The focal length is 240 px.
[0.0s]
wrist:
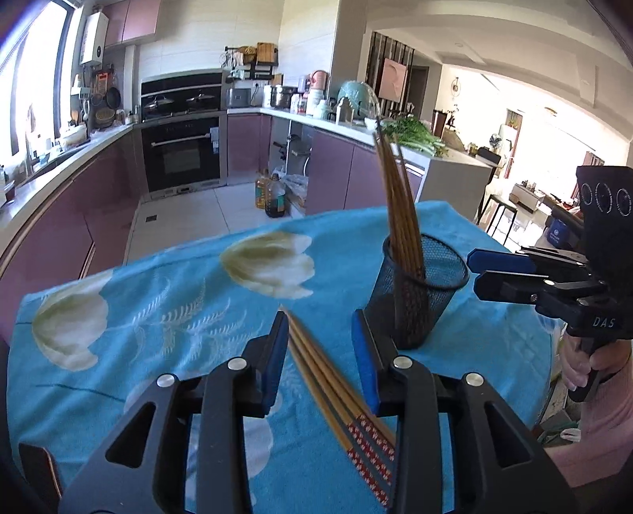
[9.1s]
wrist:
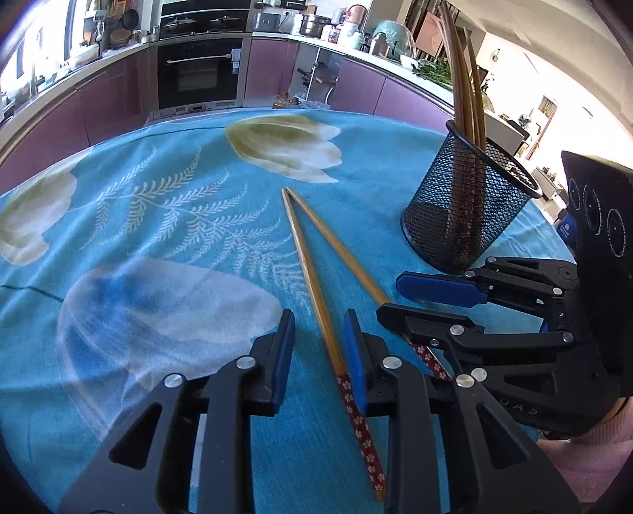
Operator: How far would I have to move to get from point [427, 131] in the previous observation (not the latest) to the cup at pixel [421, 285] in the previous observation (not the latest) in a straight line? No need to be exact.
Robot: 87 centimeters
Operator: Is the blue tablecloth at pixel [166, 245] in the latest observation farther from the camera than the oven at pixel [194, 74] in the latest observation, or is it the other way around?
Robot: the oven
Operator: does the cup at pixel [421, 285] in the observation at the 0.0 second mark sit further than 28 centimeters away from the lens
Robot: nope
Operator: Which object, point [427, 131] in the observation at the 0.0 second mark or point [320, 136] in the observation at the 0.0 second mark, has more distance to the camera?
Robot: point [320, 136] in the observation at the 0.0 second mark
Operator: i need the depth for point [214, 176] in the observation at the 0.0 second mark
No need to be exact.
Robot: 212 centimeters
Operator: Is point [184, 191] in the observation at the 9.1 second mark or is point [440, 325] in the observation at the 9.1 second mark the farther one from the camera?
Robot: point [184, 191] in the observation at the 9.1 second mark
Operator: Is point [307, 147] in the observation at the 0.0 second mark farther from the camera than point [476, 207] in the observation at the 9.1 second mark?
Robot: yep
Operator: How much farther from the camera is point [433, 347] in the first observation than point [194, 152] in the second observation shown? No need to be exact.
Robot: 5 centimeters
